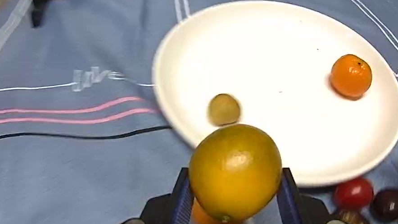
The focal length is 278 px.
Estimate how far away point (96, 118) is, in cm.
24.0
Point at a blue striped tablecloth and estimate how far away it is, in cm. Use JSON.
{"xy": [54, 178], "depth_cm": 19.2}
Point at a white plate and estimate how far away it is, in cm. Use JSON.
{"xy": [279, 34], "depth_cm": 34.1}
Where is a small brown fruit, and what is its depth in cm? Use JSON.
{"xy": [224, 109], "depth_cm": 23.0}
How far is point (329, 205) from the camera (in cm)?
20.4
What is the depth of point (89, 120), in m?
0.237
